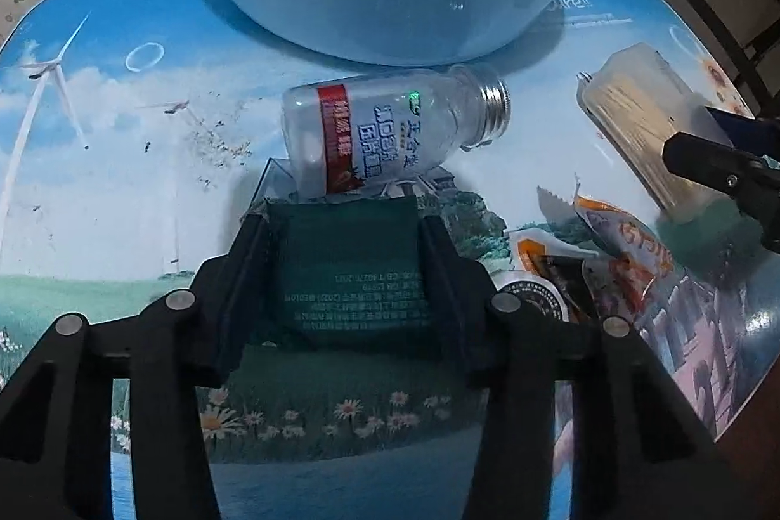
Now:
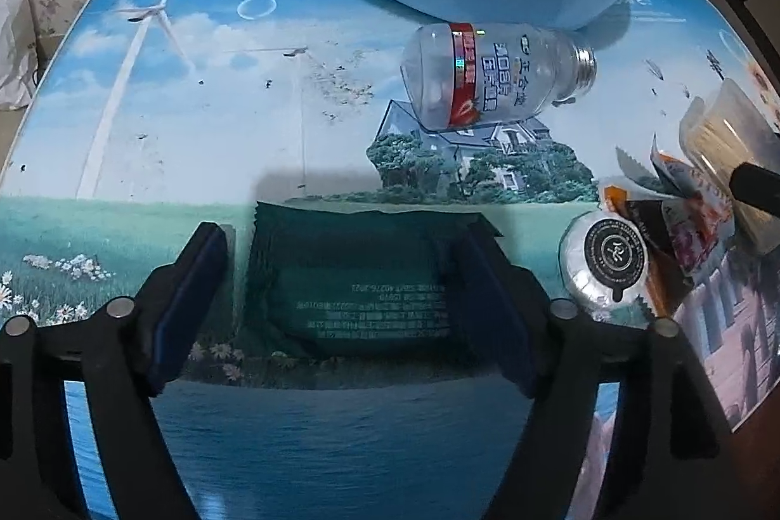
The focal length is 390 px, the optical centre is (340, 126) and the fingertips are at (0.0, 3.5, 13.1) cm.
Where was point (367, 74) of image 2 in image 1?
[247, 129]
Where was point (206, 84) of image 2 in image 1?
[91, 149]
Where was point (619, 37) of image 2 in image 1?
[551, 49]
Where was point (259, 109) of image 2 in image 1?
[137, 176]
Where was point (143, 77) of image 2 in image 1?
[37, 142]
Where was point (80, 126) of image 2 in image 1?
out of view
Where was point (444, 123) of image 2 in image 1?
[321, 192]
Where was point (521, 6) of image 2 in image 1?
[421, 33]
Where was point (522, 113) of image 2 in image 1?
[418, 169]
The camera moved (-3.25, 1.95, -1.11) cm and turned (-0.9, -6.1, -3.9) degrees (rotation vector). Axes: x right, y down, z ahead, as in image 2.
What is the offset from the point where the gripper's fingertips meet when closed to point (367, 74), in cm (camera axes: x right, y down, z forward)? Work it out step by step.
In image 1: (247, 129)
Lens distortion: small
With the camera's turn undone = (247, 129) rotated by (0.9, 6.1, 3.9) degrees = (290, 118)
Shift in x = 290 - 367 = -77 px
Pixels from centre = 290 - 340 = -50 px
Depth = (focal length * move right - pixels from centre * move ahead) / shift = (390 * (-3.25) - (-50) * (-1.11)) / (-77) = (-1267.5 - 55.5) / (-77) = -1323 / (-77) = 17.2 cm
Right of the camera = (x - centre x) * depth / focal length = (367 - 340) * 17.2 / 390 = 1.2 cm
Down from the camera = (y - centre y) * depth / focal length = (74 - 126) * 17.2 / 390 = -2.3 cm
Offset = (right, down, depth) - fingertips = (1.2, -2.3, 17.2) - (0.0, 3.5, 13.1) = (1.2, -5.8, 4.1) cm
Between the fingers? no
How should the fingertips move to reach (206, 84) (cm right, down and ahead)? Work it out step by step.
In image 1: (91, 149)
Lens distortion: too large to triangulate
Estimated depth ≈ 16.4 cm
Right of the camera ≈ -5.9 cm
Down from the camera ≈ -1.8 cm
Offset = (right, down, depth) - fingertips = (-5.9, -1.8, 16.4) - (0.0, 3.5, 13.1) = (-5.9, -5.3, 3.3) cm
Between the fingers? no
